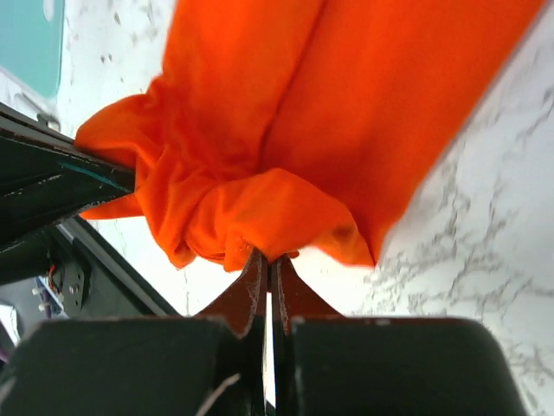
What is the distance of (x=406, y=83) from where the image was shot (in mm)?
159

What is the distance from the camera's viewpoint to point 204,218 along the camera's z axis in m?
0.168

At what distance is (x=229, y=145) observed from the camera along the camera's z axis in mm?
216

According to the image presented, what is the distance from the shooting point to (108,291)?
0.378m

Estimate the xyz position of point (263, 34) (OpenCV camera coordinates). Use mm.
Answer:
(-7, -99, 190)

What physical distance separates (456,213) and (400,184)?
0.096ft

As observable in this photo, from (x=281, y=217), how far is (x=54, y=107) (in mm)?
388

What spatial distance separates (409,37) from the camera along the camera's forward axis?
0.154m

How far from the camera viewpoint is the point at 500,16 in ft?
0.447

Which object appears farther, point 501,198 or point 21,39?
point 21,39

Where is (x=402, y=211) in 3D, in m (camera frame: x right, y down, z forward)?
(0.065, 0.001, 0.171)

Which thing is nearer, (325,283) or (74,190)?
(74,190)

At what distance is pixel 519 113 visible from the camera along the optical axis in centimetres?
14.0

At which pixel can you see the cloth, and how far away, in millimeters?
(286, 173), 151 millimeters

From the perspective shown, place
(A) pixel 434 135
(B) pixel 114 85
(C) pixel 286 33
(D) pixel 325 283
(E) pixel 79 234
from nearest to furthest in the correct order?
(A) pixel 434 135, (C) pixel 286 33, (D) pixel 325 283, (B) pixel 114 85, (E) pixel 79 234

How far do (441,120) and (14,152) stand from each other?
0.194 meters

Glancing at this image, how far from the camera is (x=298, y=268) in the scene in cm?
22.0

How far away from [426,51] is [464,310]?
12.4 centimetres
